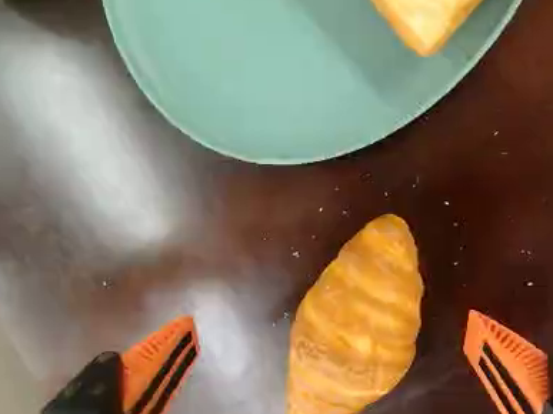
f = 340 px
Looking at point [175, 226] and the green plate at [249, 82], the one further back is point [175, 226].
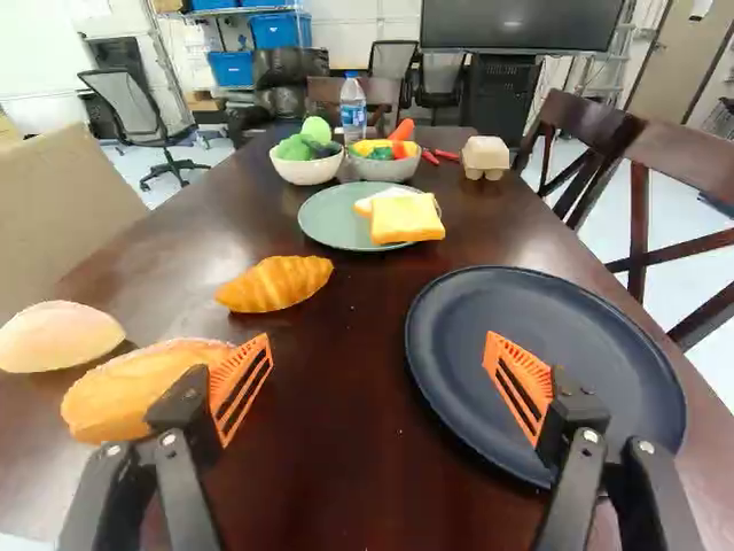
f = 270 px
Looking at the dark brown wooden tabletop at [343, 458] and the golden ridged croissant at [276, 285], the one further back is the golden ridged croissant.
